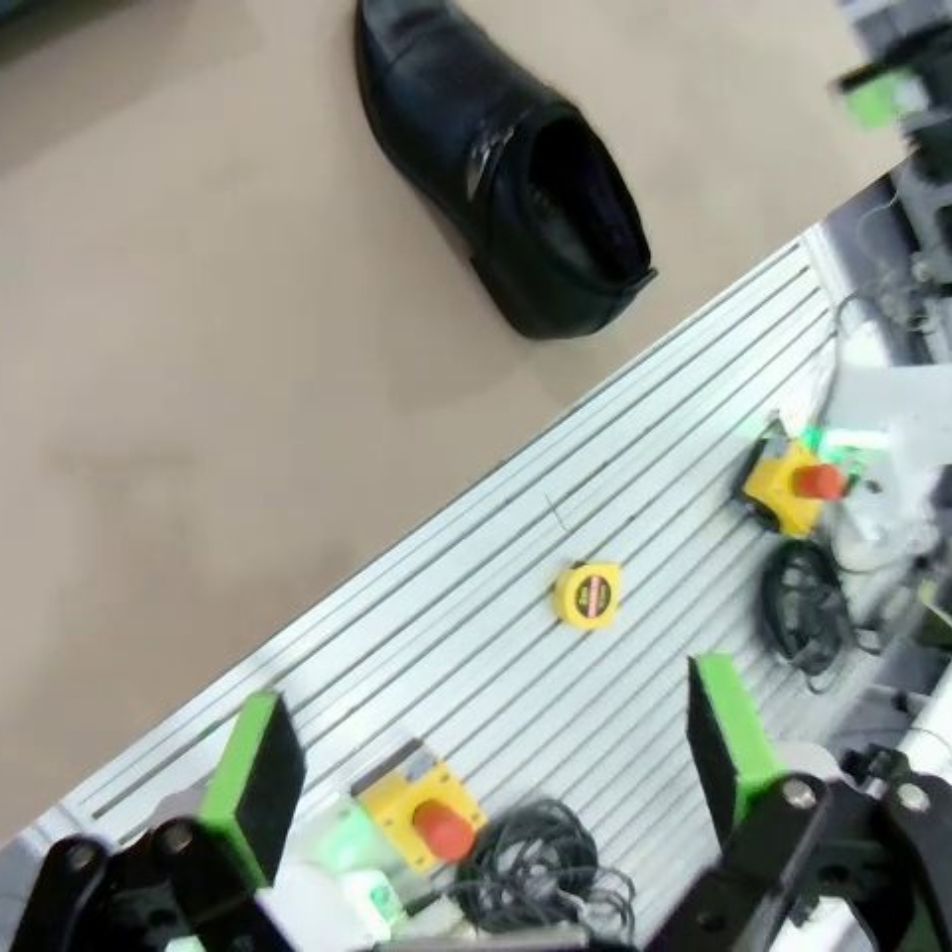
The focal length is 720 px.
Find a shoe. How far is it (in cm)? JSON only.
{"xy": [506, 167], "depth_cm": 36.5}
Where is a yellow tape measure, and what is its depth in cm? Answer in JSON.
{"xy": [590, 592], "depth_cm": 63.2}
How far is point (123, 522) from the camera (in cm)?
35.2
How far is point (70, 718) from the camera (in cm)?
33.7
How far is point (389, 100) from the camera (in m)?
0.388
